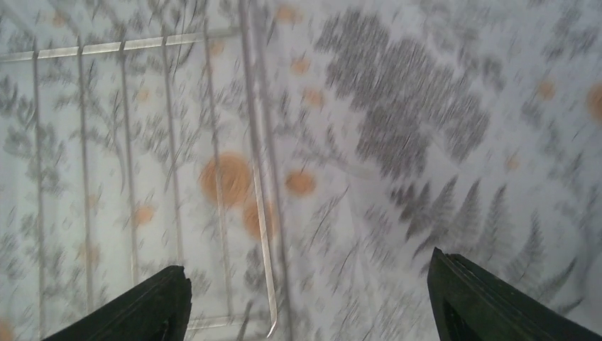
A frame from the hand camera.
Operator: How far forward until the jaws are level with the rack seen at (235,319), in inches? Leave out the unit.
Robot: 3.1
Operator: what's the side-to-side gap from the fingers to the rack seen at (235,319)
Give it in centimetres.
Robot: 5.2 to the left
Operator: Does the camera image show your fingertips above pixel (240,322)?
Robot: yes
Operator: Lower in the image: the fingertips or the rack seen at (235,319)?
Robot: the rack seen at (235,319)
